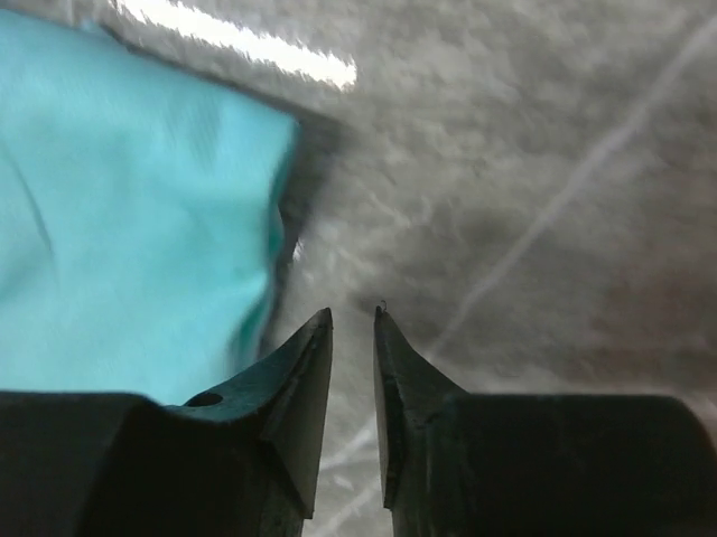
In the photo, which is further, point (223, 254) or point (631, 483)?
point (223, 254)

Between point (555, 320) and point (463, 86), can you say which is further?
point (555, 320)

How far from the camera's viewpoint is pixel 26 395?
35 millimetres

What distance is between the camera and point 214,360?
0.147 metres

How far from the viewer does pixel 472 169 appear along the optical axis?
0.140 metres

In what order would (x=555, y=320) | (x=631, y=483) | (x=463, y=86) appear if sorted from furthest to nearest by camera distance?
(x=555, y=320), (x=463, y=86), (x=631, y=483)

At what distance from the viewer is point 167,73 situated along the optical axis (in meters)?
0.120

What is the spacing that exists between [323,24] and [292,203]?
57 millimetres

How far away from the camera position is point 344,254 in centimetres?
15.7

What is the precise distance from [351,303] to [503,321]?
55 mm

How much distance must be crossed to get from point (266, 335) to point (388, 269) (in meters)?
0.057

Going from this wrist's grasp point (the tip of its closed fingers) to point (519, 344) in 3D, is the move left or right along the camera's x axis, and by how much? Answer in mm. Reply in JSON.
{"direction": "right", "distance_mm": 61}

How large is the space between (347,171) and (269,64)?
0.041 m

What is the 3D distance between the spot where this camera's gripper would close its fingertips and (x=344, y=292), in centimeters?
1.6

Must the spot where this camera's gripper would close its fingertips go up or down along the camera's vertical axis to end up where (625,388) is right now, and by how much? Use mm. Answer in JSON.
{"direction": "down", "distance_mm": 27}

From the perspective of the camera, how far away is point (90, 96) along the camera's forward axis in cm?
11.6

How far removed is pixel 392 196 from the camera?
0.147 m

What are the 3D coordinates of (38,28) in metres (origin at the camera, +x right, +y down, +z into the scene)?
(-0.091, -0.066, 0.120)

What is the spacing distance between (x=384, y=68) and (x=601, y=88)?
0.064 meters

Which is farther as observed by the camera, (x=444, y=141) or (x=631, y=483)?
(x=444, y=141)

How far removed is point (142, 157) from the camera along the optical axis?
121 millimetres

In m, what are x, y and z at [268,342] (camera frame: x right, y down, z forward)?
(-0.039, 0.031, 0.175)

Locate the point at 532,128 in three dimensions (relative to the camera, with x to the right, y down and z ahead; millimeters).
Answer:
(50, -42, 133)

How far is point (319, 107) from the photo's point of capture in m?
0.140

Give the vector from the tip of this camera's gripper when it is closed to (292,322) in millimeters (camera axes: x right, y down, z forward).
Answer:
(-23, 3, 21)

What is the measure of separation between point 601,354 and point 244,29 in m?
0.162

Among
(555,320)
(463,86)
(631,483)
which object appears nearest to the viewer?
(631,483)
